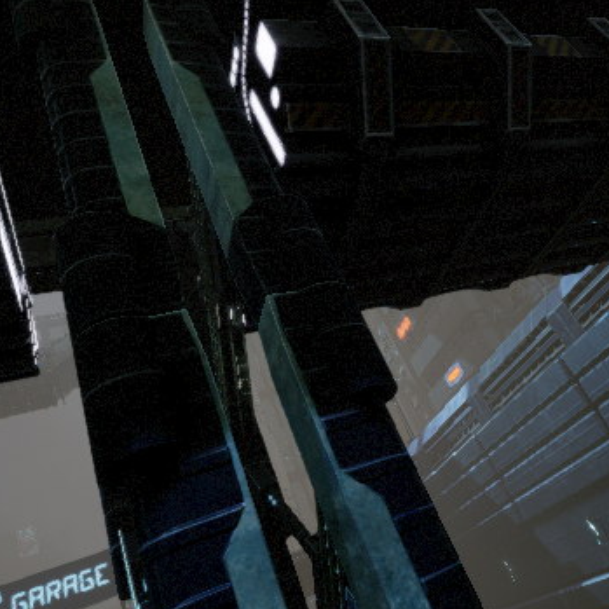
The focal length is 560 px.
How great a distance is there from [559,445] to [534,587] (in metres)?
6.49

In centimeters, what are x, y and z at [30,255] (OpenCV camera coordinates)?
(-295, -54, 628)

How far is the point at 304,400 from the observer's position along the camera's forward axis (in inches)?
101

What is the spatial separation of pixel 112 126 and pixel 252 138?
0.84 metres

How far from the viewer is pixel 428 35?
4.24m

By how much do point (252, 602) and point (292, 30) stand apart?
11.3ft

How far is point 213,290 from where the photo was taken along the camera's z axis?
4.80 meters

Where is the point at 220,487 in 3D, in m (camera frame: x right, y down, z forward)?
(-0.32, 0.72, 2.26)

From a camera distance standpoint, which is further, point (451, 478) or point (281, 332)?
point (451, 478)

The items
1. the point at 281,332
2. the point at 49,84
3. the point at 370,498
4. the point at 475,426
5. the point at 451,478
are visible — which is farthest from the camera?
the point at 451,478

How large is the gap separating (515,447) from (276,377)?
19.3 meters

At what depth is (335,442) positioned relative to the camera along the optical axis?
2472mm

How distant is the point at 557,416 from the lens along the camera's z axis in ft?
58.2

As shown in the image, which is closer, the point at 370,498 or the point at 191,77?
the point at 370,498

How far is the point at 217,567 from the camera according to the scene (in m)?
2.10

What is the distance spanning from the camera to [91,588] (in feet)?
84.2

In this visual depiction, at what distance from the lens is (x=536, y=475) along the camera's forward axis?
19101 millimetres

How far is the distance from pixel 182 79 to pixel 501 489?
2096 centimetres

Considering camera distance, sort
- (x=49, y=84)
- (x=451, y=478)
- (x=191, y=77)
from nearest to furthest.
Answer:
(x=49, y=84)
(x=191, y=77)
(x=451, y=478)

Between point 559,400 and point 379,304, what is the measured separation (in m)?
13.8

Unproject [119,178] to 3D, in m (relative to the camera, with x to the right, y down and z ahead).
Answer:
(-1.01, -0.69, 3.14)

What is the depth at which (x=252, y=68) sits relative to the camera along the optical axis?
169 inches

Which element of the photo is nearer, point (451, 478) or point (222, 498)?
point (222, 498)
